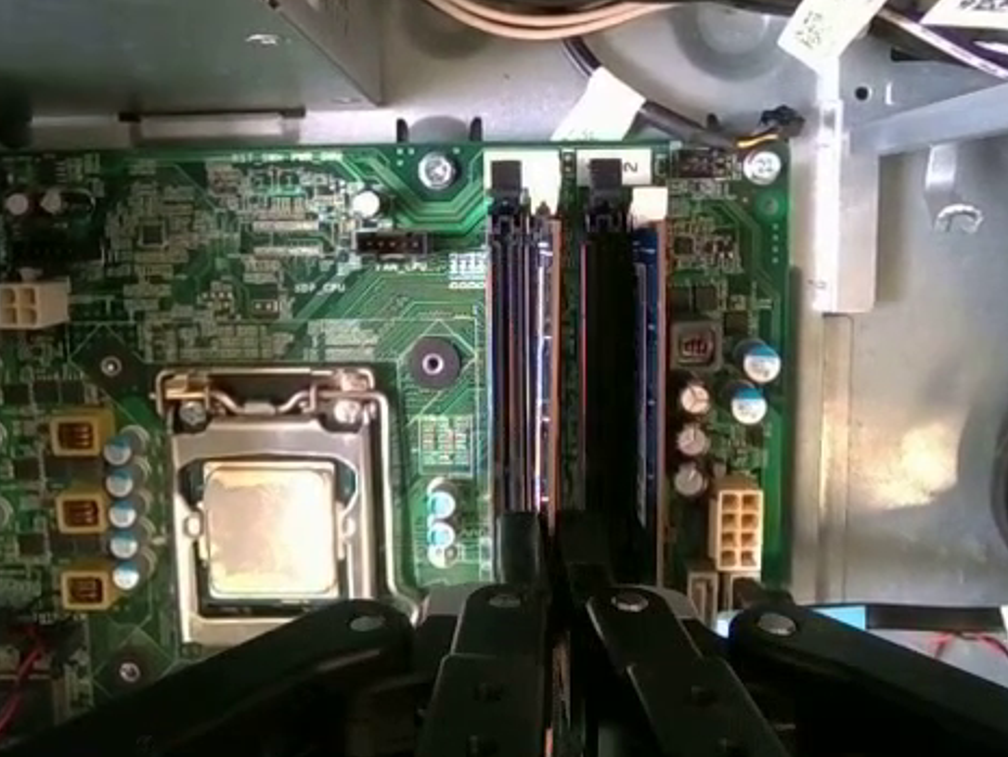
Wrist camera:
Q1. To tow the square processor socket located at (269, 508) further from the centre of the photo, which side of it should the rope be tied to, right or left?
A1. left

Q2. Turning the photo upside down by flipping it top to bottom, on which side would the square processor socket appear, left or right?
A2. left

